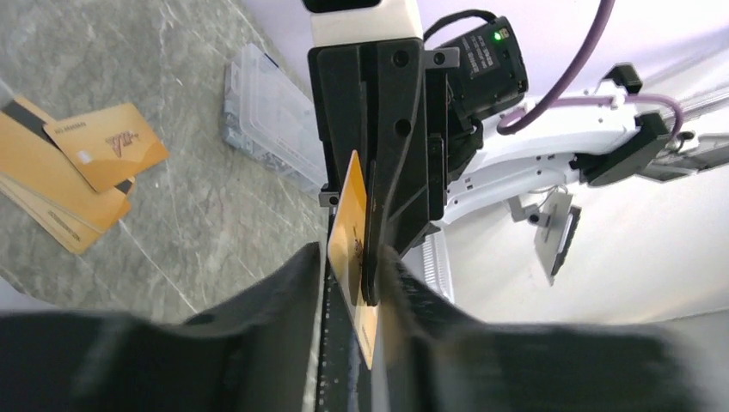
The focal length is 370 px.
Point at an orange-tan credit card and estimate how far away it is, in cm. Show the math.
Position in the image: (110, 143)
Opposite edges: (91, 112), (126, 178)
Span in the image = sqrt((126 - 91)^2 + (178 - 112)^2) = 75 px
Real span: about 5.5 cm
Depth = focal length * real span / span in the image = 370 * 5.5 / 75 = 27.1 cm
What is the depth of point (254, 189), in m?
0.43
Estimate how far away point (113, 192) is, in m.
0.27
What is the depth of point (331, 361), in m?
0.45
